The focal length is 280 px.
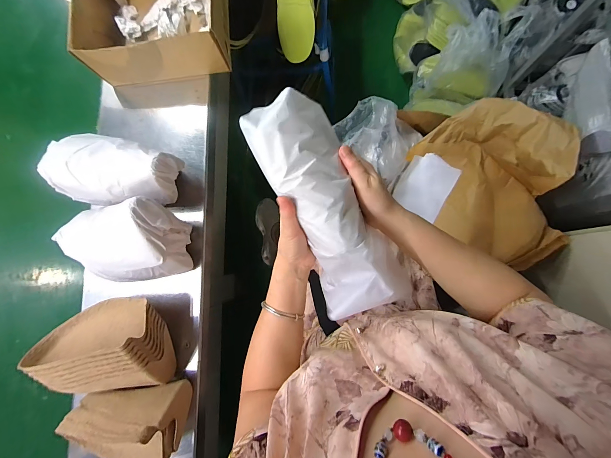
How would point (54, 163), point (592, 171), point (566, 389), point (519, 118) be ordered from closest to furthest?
point (566, 389) → point (54, 163) → point (519, 118) → point (592, 171)

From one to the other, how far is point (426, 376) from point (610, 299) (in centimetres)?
64.6

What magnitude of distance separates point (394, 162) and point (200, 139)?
54.5 cm

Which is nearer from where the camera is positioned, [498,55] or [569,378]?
[569,378]

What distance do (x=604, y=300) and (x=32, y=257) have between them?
4.155 ft

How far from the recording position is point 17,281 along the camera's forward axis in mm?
589

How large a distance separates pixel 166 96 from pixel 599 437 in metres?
0.745

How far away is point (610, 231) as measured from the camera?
626mm

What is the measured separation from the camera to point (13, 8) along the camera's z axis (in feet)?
2.208

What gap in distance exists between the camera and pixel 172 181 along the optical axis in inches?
18.28

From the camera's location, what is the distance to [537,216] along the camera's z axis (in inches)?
27.82

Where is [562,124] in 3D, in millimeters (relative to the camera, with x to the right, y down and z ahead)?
(598, -243, 652)

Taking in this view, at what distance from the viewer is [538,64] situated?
92.0cm

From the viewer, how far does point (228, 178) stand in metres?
1.062

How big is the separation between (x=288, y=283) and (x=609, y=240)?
74.3cm

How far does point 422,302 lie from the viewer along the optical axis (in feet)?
1.745

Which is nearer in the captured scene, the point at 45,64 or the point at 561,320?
the point at 561,320

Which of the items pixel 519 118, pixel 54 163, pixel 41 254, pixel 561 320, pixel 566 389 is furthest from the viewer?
pixel 519 118

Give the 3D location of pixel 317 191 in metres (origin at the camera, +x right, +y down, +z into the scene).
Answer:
(0.014, -0.045, 0.332)

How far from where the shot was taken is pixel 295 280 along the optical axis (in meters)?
0.401

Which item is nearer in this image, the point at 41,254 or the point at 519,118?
the point at 41,254

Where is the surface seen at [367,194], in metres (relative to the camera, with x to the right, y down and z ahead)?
(0.078, -0.043, 0.354)

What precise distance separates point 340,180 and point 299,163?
2.14 inches
